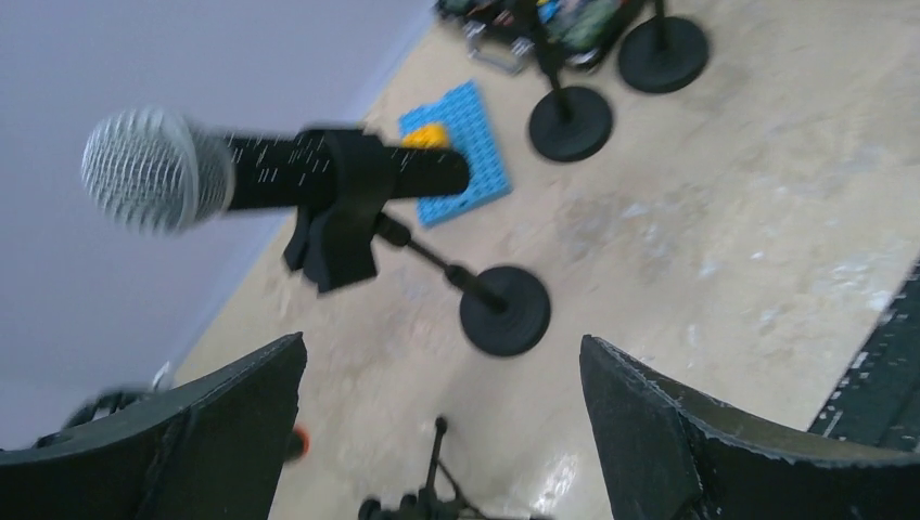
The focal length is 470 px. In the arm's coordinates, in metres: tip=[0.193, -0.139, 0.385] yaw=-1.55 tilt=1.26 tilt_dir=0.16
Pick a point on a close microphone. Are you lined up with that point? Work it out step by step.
Close microphone: pixel (170, 172)
Where the gripper would land if it went straight down: (607, 416)
Offset right in the image ≈ -0.102 m
Offset up in the image ≈ 0.068 m
Image right, in the arm's axes = (cos(yaw), sin(yaw)) = (cos(-1.55), sin(-1.55)) = (0.021, -1.000)
Image up, in the arm's axes = (-sin(yaw), cos(yaw)) = (1.000, 0.021)
Move = offset right * image right + offset up * image up = -0.102 * (0.021, -1.000) + 0.068 * (1.000, 0.021) = (0.066, 0.103) m
Goal = tip + move = (0.193, -0.139) + (0.066, 0.103) = (0.259, -0.036) m
Length of the move = sqrt(0.066^2 + 0.103^2) = 0.122 m
Lined up (within 0.02 m)? 0.122 >= 0.02, so no
